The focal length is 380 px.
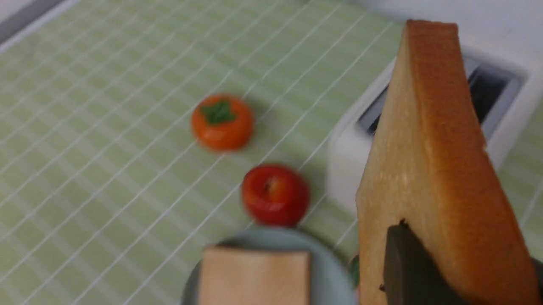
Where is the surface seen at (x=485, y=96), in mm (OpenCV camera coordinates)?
(174, -53, 326)

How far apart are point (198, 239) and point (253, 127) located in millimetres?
171

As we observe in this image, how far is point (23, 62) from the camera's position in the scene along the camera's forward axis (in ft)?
2.25

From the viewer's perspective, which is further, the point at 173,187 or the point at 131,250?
the point at 173,187

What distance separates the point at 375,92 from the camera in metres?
0.34

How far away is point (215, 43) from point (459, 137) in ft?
1.96

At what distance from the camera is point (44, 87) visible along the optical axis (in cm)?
64.4

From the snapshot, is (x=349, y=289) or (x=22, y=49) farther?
(x=22, y=49)

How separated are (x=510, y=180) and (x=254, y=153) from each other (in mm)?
307

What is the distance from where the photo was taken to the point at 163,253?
1.519ft

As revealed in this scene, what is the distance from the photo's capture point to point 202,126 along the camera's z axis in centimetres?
48.0

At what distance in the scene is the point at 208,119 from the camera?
0.48 meters

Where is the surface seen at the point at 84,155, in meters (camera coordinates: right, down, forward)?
(-0.281, -0.006, 0.557)

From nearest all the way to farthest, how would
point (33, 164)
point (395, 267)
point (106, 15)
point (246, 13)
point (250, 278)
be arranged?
point (395, 267), point (250, 278), point (33, 164), point (246, 13), point (106, 15)

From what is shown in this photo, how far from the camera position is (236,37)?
0.64 m

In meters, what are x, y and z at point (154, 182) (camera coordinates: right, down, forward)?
(-0.167, 0.031, 0.516)

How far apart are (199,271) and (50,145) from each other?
0.33 metres

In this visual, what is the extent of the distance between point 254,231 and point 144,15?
0.48 metres

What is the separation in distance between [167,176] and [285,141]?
0.17 meters

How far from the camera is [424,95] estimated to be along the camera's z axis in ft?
0.32

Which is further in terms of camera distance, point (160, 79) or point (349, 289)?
point (160, 79)

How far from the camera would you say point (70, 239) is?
1.617 feet

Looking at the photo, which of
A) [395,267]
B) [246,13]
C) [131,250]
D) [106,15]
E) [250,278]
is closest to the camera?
[395,267]
